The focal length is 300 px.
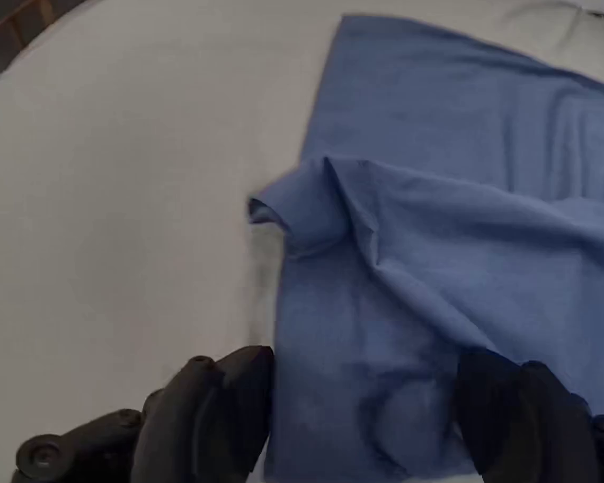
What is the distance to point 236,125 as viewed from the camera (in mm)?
178

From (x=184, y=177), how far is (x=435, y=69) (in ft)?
0.711

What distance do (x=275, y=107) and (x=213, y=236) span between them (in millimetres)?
96

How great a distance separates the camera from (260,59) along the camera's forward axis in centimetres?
21.9

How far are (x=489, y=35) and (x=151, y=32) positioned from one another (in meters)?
0.405

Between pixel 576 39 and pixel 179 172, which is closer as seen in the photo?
pixel 179 172

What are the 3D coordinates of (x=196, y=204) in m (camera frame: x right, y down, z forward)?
(-0.055, -0.018, 0.153)

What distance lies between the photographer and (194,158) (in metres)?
0.167

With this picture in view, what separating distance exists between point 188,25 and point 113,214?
0.255m

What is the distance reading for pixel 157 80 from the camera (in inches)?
8.49

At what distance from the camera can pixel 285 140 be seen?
17.1 cm

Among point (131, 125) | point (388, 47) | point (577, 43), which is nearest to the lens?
point (131, 125)

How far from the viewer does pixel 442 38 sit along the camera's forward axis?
0.762 feet

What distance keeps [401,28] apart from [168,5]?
13.34 inches

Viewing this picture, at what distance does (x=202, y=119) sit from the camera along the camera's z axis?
0.604ft

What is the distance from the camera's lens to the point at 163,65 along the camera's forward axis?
0.746 feet

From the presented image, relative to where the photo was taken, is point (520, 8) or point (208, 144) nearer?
point (208, 144)

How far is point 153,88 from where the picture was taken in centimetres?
21.0

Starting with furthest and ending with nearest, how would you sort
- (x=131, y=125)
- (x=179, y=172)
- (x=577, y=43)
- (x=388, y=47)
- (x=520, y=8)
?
(x=520, y=8) → (x=577, y=43) → (x=388, y=47) → (x=131, y=125) → (x=179, y=172)

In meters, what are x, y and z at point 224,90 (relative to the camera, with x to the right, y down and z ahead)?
(-0.061, -0.107, 0.199)

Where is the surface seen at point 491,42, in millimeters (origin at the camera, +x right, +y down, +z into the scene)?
(201, -225, 239)

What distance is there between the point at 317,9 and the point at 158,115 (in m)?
0.222
